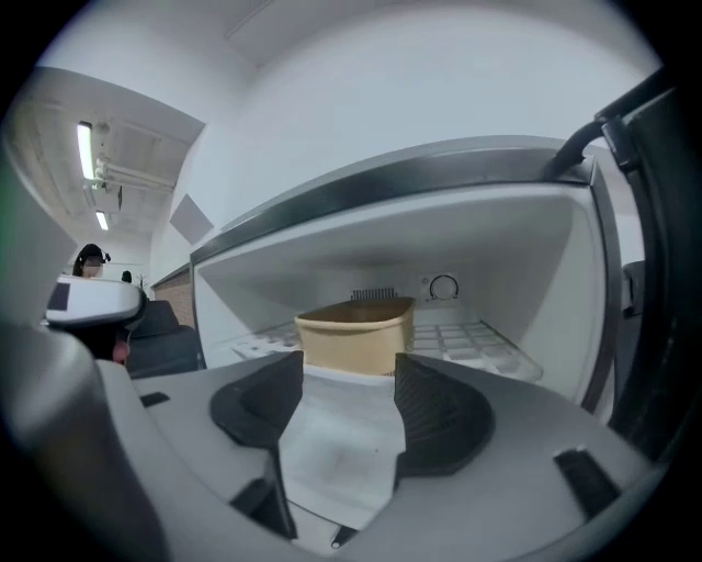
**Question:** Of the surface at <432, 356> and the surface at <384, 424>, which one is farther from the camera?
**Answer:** The surface at <384, 424>

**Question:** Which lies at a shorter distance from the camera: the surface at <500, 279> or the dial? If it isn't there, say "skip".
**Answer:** The surface at <500, 279>

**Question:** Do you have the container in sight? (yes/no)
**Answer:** Yes

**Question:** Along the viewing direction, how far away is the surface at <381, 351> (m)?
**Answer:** 0.127 metres

